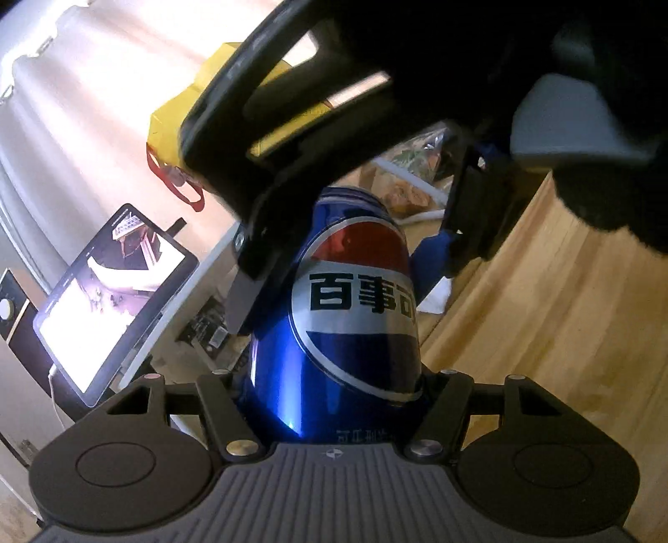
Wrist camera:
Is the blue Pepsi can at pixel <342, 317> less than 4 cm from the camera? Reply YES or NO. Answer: NO
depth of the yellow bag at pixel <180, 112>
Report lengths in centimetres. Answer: It's roughly 35.2 cm from the lens.
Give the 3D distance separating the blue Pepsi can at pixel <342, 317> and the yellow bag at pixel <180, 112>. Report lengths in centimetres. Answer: I get 42.1 cm.
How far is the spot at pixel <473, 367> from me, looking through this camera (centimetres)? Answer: The depth is 19.6 cm.
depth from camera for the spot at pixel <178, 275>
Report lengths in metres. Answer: About 0.359 m.
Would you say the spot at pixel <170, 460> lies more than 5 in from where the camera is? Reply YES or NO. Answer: NO
